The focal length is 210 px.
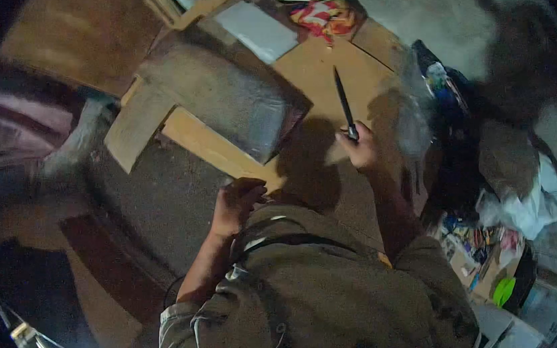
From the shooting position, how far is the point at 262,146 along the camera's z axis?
47.8 cm

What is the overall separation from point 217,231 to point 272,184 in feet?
0.692

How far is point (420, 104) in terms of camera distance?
529mm

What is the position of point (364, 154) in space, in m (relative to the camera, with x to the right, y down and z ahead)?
(0.182, -0.043, 0.407)

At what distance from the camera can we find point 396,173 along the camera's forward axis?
1.725ft

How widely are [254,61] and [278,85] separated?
97 millimetres

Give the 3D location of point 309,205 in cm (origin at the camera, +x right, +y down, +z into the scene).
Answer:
(7.7, 7.7, 50.7)

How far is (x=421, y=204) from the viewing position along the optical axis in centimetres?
53.7

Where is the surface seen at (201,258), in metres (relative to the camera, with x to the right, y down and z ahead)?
(-0.142, 0.153, 0.337)

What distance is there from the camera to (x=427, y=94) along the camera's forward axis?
527 mm

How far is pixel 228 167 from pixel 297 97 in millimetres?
254

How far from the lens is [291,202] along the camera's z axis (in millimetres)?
514

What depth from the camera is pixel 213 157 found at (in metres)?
0.525

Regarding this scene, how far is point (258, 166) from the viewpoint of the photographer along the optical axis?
521 mm

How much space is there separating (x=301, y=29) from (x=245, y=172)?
456mm

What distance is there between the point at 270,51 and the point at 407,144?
1.570 ft

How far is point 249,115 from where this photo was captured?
47.6cm

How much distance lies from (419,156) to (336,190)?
0.997 feet
